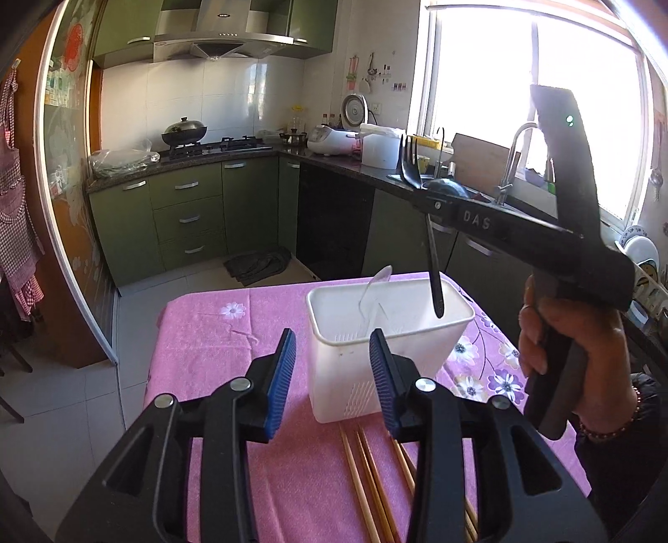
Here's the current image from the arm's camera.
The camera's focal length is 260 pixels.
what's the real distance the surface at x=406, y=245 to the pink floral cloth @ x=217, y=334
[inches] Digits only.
31.3

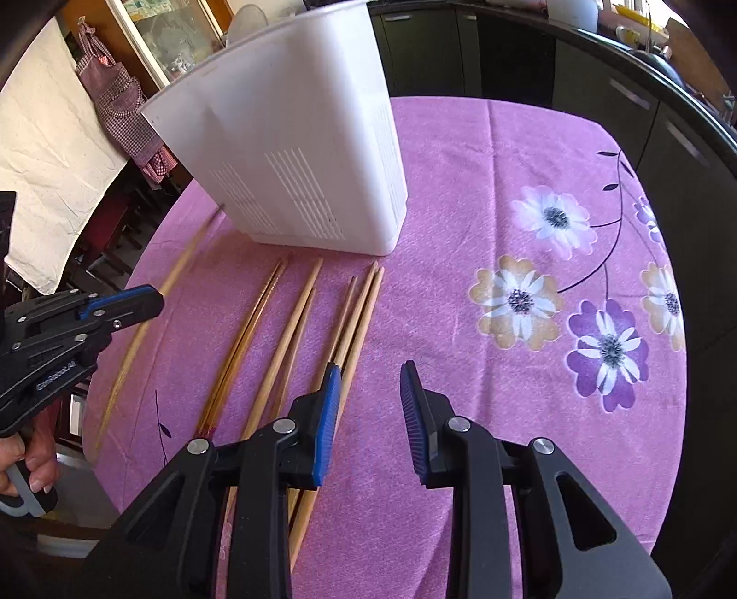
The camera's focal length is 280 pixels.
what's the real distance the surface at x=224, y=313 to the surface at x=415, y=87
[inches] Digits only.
67.4

